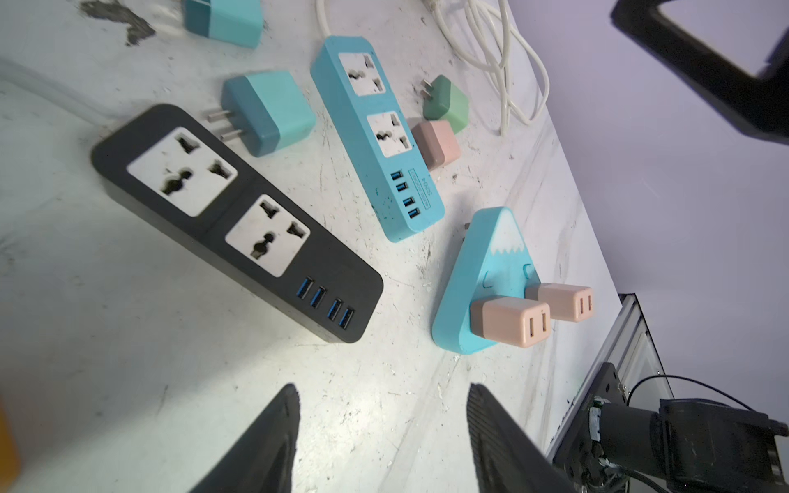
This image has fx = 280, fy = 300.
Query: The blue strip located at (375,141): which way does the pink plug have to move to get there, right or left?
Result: left
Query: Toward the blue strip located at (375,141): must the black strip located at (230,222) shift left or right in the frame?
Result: right
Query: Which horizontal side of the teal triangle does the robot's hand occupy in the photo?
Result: left
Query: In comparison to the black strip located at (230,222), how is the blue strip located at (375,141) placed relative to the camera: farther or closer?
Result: farther
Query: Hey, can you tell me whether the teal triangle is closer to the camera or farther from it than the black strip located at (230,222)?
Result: farther
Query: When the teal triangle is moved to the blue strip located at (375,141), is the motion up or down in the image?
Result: up
